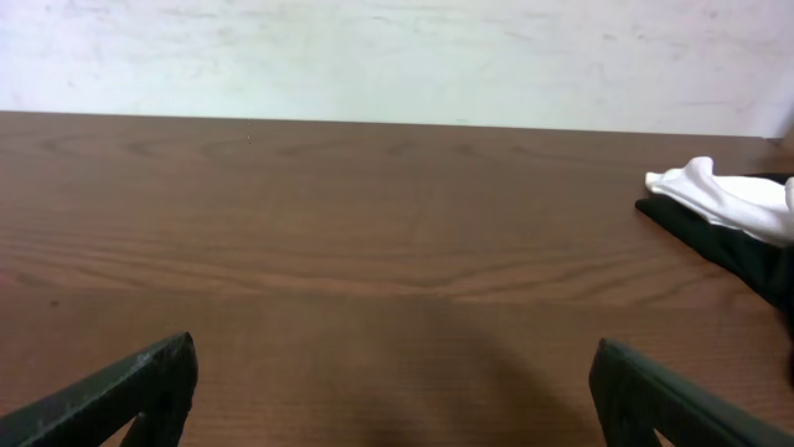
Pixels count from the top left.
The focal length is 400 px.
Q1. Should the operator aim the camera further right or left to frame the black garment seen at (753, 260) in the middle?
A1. right

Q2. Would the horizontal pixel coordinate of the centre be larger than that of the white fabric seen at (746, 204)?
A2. no

